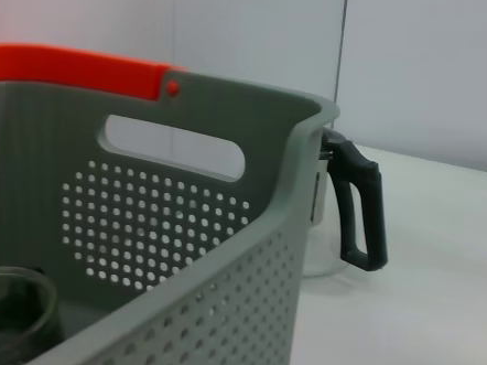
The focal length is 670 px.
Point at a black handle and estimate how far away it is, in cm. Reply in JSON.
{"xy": [349, 169], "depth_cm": 53.8}
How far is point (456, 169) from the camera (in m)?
0.90
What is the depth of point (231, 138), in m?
0.41
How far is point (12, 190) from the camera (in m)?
0.47
